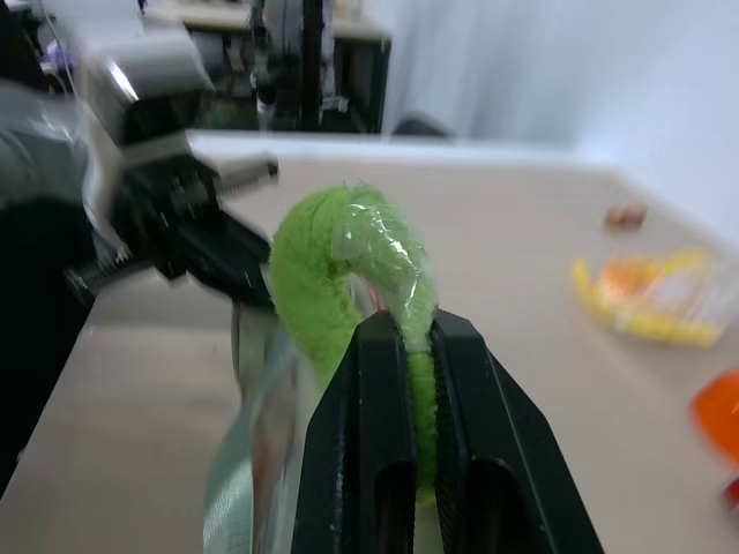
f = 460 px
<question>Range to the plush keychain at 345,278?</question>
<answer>The depth is 10.9 centimeters.</answer>
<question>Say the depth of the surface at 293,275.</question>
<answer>Close to 11.0 centimeters.</answer>
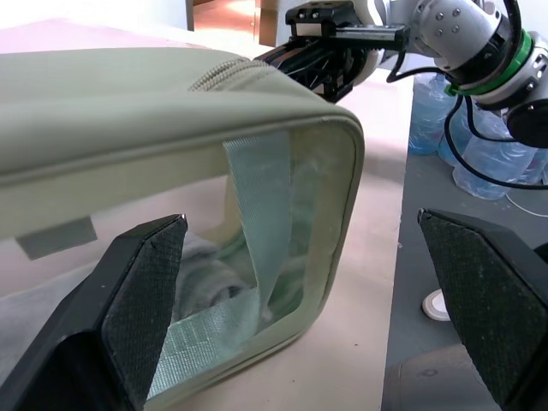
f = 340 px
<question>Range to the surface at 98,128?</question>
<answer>The depth is 9.3 centimeters.</answer>
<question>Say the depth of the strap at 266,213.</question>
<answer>Close to 14.1 centimeters.</answer>
